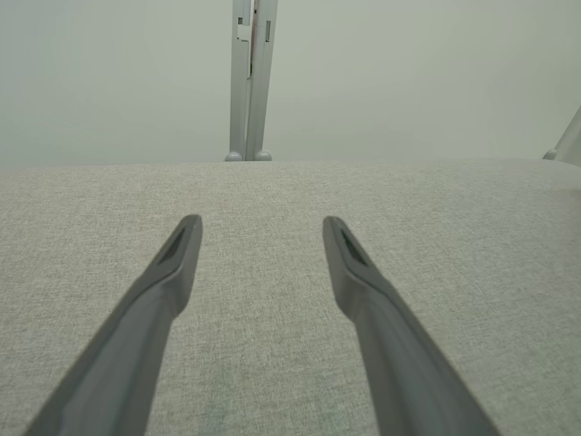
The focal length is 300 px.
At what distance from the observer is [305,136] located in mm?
705

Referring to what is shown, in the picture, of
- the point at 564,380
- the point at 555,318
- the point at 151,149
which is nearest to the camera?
the point at 564,380

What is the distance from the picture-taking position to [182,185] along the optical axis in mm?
288

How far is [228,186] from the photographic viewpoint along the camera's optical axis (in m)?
0.297

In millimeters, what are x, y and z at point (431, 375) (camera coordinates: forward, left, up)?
(60, -26, -29)

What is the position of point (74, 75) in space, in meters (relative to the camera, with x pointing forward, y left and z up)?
(0.481, 0.385, 0.257)

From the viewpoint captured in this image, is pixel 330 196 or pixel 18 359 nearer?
pixel 18 359

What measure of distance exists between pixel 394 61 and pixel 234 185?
1.812 ft

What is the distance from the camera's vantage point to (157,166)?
331 mm

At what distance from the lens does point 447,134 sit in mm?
836

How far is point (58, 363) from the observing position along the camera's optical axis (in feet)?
0.446

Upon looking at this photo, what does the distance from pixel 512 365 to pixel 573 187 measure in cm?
37.0

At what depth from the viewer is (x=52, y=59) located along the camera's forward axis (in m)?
0.455

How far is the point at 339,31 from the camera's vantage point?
1.936 feet

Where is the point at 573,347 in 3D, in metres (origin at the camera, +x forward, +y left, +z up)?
(0.200, -0.174, -0.080)

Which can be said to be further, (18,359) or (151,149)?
(151,149)

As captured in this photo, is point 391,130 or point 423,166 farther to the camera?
point 391,130

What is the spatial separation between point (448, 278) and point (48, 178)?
1.222 ft

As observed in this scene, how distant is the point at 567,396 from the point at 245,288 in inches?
7.30

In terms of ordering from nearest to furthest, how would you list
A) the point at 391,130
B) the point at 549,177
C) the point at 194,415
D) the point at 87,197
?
1. the point at 194,415
2. the point at 87,197
3. the point at 549,177
4. the point at 391,130

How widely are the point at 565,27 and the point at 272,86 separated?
2.427ft

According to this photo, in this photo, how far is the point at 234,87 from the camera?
1.931 ft

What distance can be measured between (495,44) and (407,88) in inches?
8.91
